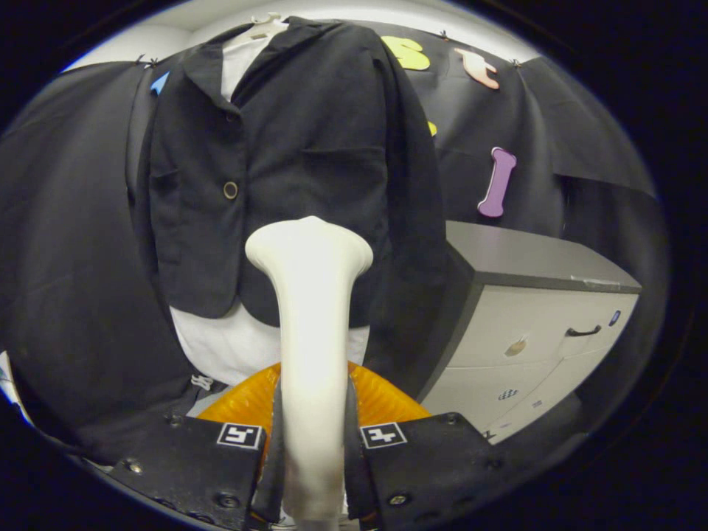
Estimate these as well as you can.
(1) Figure out whether pixel (369, 402) or pixel (177, 241) is nearer the camera. Return JSON.
Solution: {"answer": "pixel (369, 402)"}
(2) How much deeper does pixel (322, 196) sit in the image than pixel (333, 397)? I need it in millimetres. Return JSON.
Solution: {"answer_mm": 157}
(3) Between pixel (231, 238) and pixel (369, 402), how far is it? I need it in millimetres. Return JSON.
Solution: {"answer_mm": 248}
